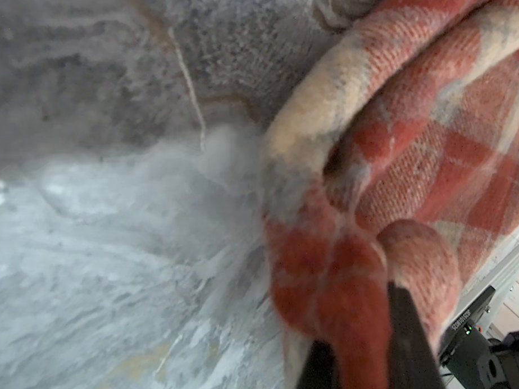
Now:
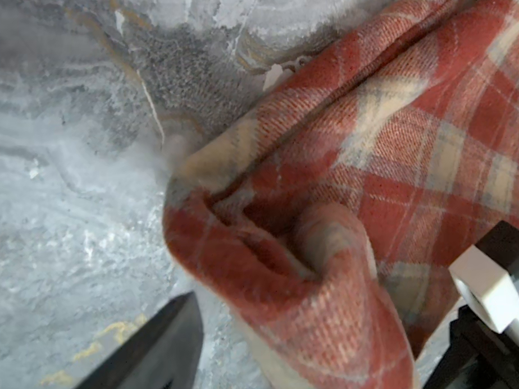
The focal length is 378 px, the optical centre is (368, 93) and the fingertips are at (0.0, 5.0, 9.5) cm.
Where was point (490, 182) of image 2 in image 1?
out of view
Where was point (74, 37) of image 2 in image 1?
out of view
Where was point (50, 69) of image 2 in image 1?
[14, 26]
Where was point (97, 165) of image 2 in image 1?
[104, 178]
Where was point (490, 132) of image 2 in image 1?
out of view
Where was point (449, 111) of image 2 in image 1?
out of view
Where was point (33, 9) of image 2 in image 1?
out of view
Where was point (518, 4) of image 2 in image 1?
out of view
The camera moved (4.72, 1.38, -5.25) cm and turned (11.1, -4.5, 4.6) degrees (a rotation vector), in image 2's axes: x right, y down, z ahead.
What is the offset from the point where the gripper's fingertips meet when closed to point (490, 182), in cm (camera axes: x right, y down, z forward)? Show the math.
Same point in image 1: out of view, so can't triangulate
Depth ≈ 31.0 cm
Right of the camera ≈ 10.0 cm
Down from the camera ≈ 6.9 cm
Offset = (right, down, depth) - fingertips = (10.0, 6.9, 31.0) - (0.0, 5.0, 9.5) = (10.0, 1.9, 21.5) cm
Between the fingers? no
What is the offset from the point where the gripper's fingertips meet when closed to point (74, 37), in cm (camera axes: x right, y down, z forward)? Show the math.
Same point in image 1: out of view, so can't triangulate
Depth ≈ 12.1 cm
Right of the camera = (x - centre x) · depth / focal length = (74 - 368) · 12.1 / 378 = -9.4 cm
Down from the camera = (y - centre y) · depth / focal length = (37 - 93) · 12.1 / 378 = -1.8 cm
Offset = (right, down, depth) - fingertips = (-9.4, -1.8, 12.1) - (0.0, 5.0, 9.5) = (-9.4, -6.8, 2.6) cm
Between the fingers? no
